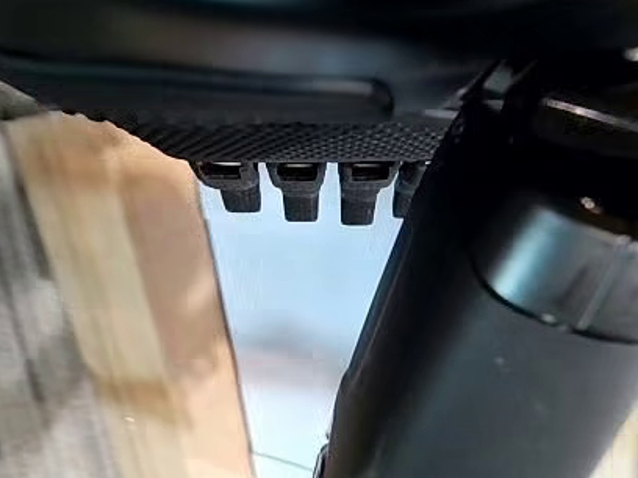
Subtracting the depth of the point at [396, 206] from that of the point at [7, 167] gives 378 millimetres.
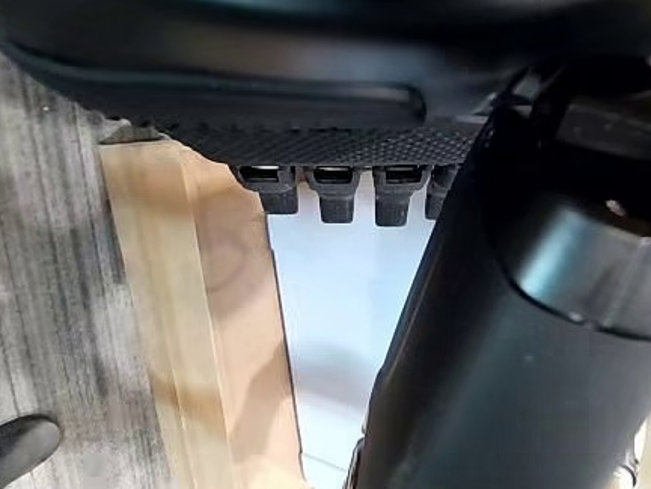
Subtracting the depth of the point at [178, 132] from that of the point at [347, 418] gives 461 millimetres.
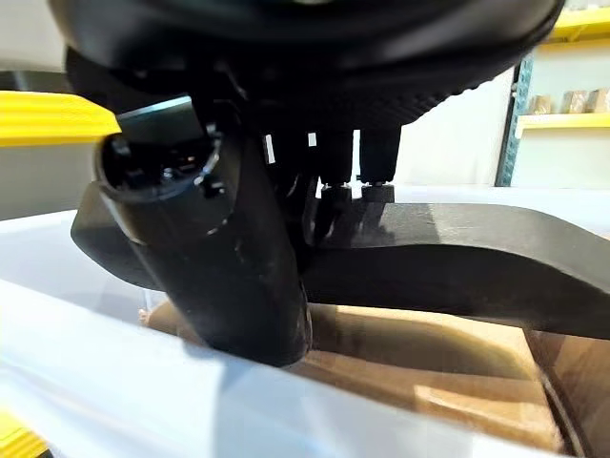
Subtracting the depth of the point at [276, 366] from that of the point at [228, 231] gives -26 millimetres.
